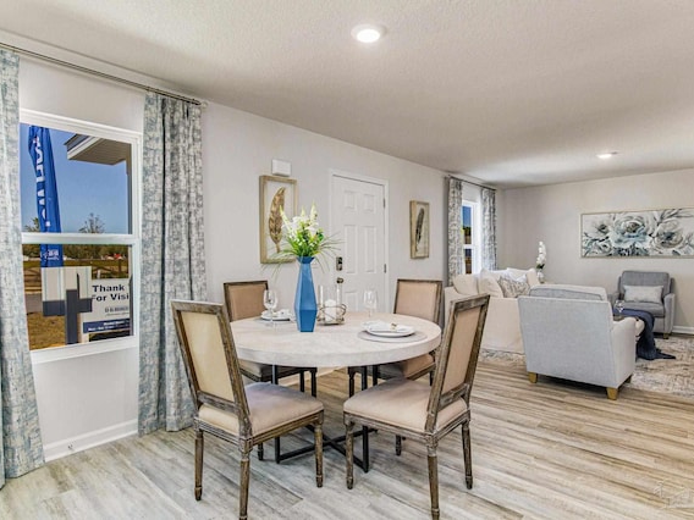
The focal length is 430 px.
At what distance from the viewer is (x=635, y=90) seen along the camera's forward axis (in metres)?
3.22

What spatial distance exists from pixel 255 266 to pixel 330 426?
1.44 m

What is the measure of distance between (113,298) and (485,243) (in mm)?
5817

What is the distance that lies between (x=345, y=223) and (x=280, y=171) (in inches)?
40.3

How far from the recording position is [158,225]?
2841mm

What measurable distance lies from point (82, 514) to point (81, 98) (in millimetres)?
2328

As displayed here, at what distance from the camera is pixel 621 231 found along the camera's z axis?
270 inches

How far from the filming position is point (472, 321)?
207cm

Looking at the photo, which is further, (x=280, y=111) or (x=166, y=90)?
(x=280, y=111)

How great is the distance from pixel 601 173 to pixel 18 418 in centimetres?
733

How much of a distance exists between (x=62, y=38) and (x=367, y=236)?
3.26 metres

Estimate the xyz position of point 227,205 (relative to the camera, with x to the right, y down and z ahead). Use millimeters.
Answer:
(-956, -435, 3414)

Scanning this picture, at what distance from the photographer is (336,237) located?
445 cm

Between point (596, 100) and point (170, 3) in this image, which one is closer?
point (170, 3)

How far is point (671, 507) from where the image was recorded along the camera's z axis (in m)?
2.08

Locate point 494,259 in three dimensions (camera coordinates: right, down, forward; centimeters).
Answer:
(248, -1, 736)

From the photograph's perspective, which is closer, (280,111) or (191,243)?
(191,243)

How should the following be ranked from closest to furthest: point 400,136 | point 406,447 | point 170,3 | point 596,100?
point 170,3 < point 406,447 < point 596,100 < point 400,136

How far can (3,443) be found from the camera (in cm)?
219

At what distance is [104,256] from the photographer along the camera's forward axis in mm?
2803

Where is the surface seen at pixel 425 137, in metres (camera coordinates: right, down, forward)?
(0.80, -1.25, 4.43)

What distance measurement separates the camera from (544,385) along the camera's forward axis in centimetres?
392

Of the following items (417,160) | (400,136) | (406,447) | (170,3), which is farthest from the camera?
(417,160)
